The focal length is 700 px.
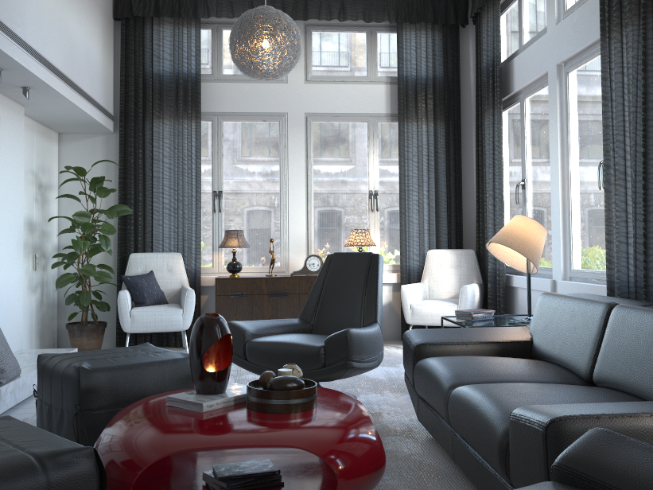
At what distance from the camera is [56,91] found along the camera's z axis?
15.2ft

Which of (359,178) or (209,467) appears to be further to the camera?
(359,178)

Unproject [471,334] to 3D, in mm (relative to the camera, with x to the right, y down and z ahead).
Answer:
(702, 433, 3420)

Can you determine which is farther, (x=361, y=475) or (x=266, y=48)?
(x=266, y=48)

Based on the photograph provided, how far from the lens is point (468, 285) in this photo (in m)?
5.71

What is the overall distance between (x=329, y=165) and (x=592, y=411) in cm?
489

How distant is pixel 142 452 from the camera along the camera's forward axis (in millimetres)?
2097

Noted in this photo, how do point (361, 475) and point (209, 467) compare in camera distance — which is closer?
point (361, 475)

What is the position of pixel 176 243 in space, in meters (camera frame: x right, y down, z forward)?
(-1.31, -0.01, 6.19)

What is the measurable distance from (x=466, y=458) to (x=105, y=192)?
402 cm

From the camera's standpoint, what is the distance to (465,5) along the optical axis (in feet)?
21.0

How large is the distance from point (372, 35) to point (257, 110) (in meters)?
1.28

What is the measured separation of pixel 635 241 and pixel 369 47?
366 cm

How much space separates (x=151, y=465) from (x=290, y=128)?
418 centimetres

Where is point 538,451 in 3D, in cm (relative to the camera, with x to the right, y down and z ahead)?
(52, 50, 173)

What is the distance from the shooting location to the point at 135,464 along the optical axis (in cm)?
207

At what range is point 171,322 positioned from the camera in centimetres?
555

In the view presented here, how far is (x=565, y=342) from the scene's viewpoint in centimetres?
294

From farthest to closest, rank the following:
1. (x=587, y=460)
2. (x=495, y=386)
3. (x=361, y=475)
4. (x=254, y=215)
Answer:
(x=254, y=215) > (x=495, y=386) > (x=361, y=475) > (x=587, y=460)

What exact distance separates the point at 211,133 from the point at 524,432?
501 cm

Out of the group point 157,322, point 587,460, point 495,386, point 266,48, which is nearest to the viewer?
point 587,460

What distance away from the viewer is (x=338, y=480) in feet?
6.87

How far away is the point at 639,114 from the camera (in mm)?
3495
